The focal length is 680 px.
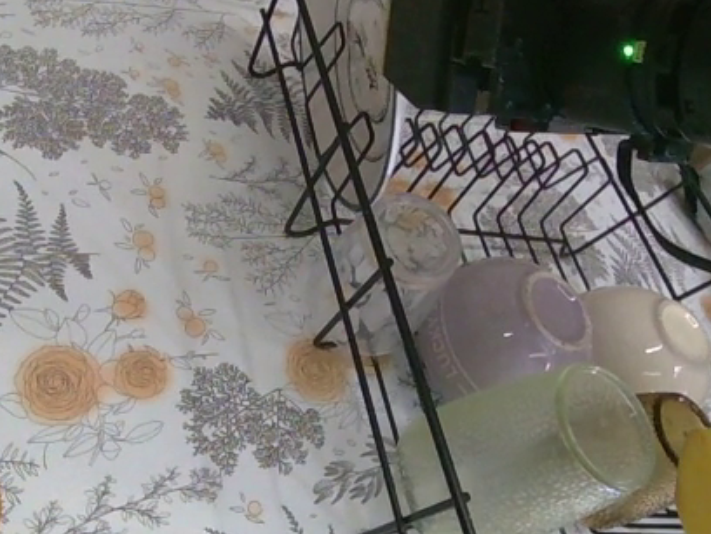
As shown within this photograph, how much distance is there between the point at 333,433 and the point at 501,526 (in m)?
0.111

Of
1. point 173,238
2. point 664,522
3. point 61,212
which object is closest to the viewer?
point 61,212

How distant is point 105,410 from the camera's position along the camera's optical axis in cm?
33.6

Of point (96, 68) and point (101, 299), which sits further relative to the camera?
point (96, 68)

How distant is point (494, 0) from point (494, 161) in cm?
36.6

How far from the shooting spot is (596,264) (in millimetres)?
624

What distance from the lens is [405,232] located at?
1.188 ft

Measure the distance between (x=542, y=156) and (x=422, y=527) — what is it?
14.84 inches

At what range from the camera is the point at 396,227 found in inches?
14.20

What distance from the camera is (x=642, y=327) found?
462mm

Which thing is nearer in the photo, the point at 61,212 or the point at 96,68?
the point at 61,212

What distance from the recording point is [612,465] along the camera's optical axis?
299 millimetres

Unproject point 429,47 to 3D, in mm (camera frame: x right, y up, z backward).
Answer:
(30, 88, -271)

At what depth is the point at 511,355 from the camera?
0.396 meters

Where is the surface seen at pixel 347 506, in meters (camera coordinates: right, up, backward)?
(-0.005, -0.130, -0.379)

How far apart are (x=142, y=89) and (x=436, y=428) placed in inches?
12.06

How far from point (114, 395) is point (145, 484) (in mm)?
47

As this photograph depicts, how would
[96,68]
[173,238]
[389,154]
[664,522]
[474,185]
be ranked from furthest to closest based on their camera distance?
[474,185], [664,522], [96,68], [173,238], [389,154]

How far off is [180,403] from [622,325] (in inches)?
11.47

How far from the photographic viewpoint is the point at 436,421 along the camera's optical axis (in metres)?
0.290

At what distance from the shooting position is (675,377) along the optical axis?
0.452m

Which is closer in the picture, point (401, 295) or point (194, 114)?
point (401, 295)

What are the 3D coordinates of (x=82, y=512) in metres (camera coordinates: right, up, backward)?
(-0.124, -0.111, -0.309)
